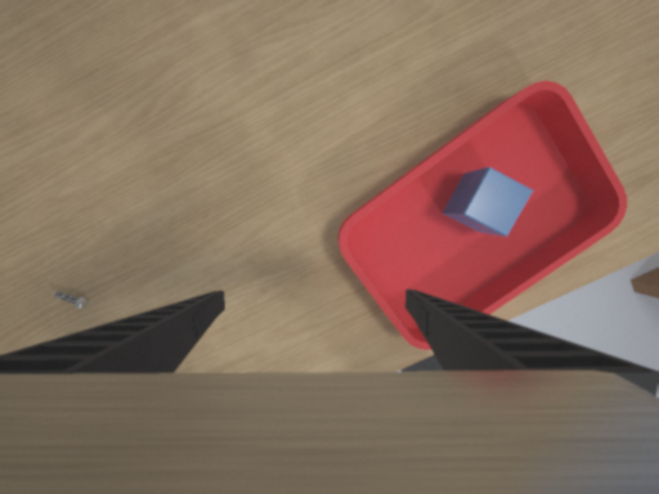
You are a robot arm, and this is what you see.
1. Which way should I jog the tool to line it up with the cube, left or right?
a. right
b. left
a
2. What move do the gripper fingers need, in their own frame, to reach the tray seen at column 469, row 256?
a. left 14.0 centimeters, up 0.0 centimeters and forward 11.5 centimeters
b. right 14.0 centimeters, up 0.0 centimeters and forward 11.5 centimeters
b
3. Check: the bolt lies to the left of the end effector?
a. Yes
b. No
a
